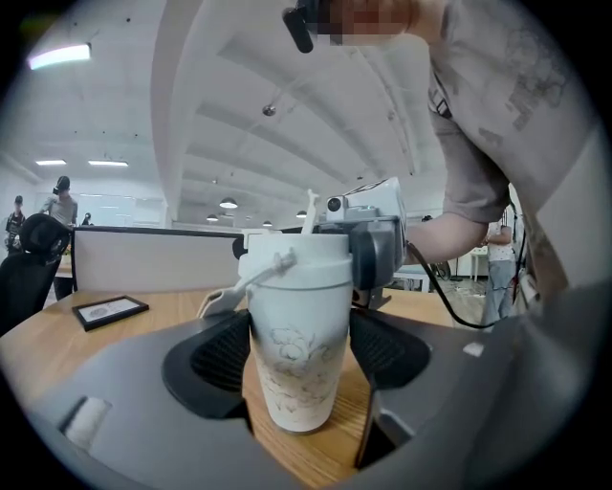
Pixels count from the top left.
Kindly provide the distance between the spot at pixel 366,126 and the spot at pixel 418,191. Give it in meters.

I get 3.07 meters.

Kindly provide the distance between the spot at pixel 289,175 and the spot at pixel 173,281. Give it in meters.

I get 5.57 meters.

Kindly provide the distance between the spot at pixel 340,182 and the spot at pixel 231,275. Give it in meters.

I get 6.09 meters.

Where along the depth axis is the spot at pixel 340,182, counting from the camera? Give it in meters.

Its depth is about 5.74 meters.

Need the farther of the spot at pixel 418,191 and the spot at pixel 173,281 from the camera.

The spot at pixel 418,191 is deeper.

